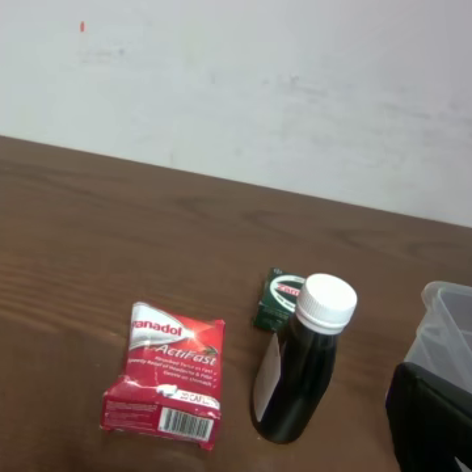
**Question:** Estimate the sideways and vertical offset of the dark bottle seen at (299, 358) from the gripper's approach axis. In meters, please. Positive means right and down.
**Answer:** 0.069, 0.094

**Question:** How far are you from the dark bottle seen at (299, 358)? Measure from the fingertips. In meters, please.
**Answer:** 0.163

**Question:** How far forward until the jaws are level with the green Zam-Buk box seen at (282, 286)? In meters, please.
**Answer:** 0.246

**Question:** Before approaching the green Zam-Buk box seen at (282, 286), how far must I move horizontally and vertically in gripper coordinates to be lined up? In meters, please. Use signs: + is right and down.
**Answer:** 0.092, 0.131

